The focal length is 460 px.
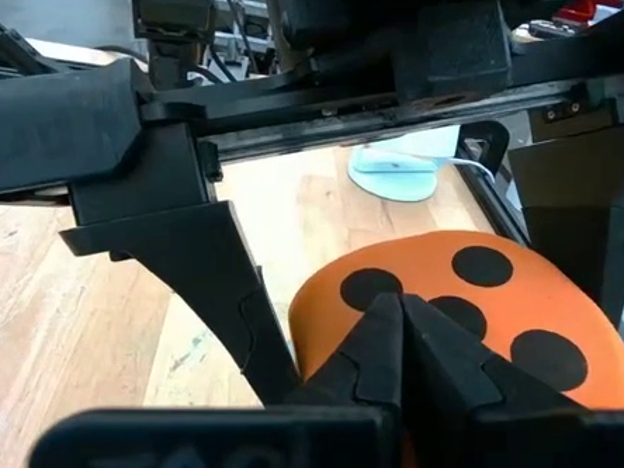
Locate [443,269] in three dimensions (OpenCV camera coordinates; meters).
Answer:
(0.035, 0.009, 0.116)

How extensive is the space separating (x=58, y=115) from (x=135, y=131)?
0.01m

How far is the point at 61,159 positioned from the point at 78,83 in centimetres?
1.2

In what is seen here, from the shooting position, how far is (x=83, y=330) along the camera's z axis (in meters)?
0.25

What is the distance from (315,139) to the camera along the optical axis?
95 mm

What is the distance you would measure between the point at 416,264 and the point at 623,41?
6.8cm

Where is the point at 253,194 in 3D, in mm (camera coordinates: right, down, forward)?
(-44, -30, 353)

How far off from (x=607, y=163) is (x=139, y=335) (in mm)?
232

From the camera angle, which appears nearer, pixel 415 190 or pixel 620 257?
pixel 620 257

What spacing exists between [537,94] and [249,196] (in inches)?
10.64

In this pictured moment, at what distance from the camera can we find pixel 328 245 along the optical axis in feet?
1.06

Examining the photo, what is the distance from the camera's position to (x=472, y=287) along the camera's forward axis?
11.1 cm

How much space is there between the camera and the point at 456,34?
75mm

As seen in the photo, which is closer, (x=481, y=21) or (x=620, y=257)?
(x=481, y=21)

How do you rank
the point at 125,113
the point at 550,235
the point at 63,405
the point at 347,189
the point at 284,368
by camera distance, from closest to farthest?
the point at 125,113 → the point at 284,368 → the point at 550,235 → the point at 63,405 → the point at 347,189

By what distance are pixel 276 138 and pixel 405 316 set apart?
0.04 m

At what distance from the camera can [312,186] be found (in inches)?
14.68

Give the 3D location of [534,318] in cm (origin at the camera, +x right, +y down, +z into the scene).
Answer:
(5.3, 2.0, 10.3)

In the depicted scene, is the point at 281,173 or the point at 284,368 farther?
the point at 281,173

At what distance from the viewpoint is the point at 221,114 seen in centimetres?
8.3

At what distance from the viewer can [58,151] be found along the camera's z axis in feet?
0.24

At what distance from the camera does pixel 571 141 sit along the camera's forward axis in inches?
4.27

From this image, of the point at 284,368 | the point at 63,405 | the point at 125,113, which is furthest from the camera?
the point at 63,405
